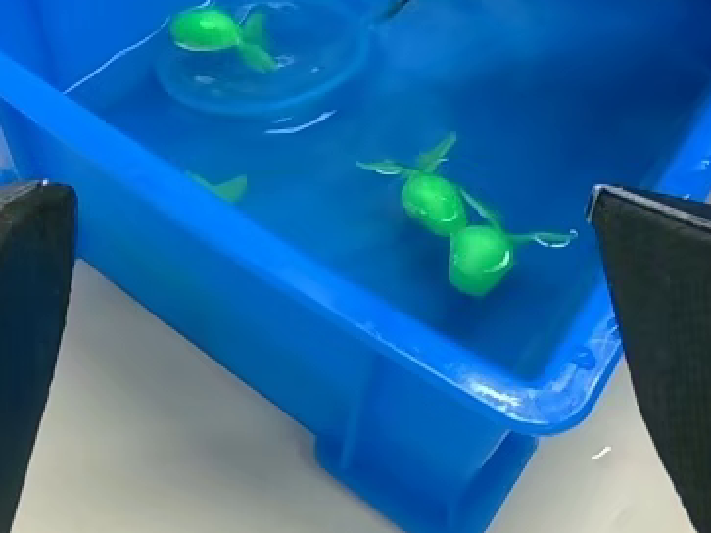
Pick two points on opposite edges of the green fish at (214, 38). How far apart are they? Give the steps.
True span ≈ 3.4 cm
Endpoints: (172, 36), (264, 41)
Apparent span = √((264 − 172)² + (41 − 36)²) = 92 px
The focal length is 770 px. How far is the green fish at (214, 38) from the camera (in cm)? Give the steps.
Depth = focal length × true span / apparent span = 770 × 3.4 / 92 = 28.5 cm
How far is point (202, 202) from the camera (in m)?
0.16
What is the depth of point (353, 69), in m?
0.28
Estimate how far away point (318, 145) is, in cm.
25.8
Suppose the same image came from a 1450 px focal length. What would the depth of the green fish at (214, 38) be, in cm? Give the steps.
Depth = focal length × true span / apparent span = 1450 × 3.4 / 92 = 53.6 cm
